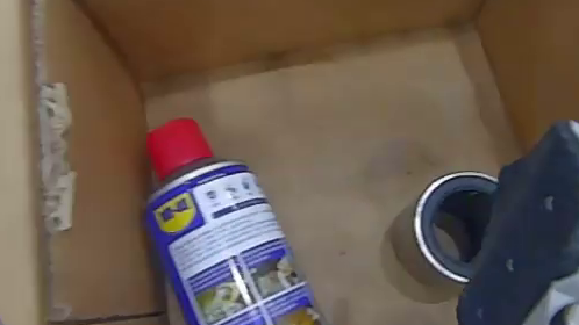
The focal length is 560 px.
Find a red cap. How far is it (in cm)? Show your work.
Pixel: (179, 146)
Edges: (150, 158), (202, 133)
Size in pixels = √((202 − 150)² + (158 − 133)²) = 58 px
True size ≈ 3.2 cm
Distance = focal length × true size / size in pixels = 560 × 3.2 / 58 = 30.9 cm
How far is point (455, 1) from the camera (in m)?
0.33
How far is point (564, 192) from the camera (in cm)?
8.1
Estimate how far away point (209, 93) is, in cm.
36.1
